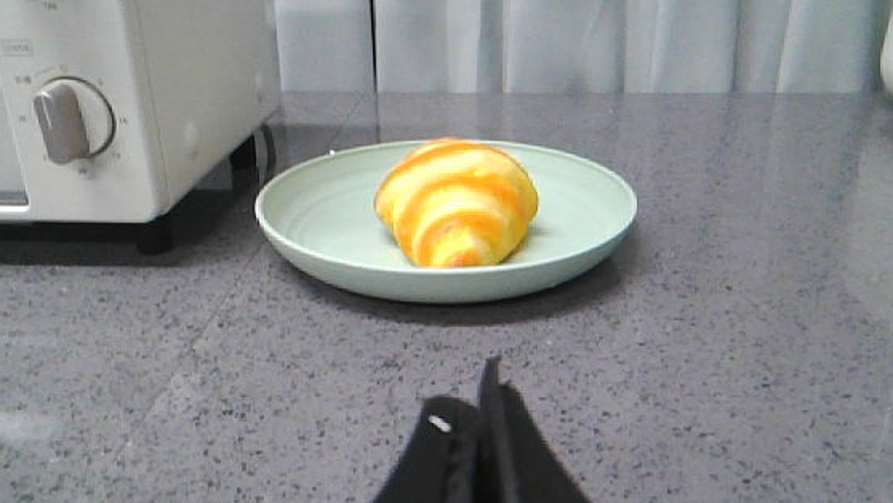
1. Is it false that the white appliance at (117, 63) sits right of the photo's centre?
yes
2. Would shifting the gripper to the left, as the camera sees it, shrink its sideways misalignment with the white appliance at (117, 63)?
yes
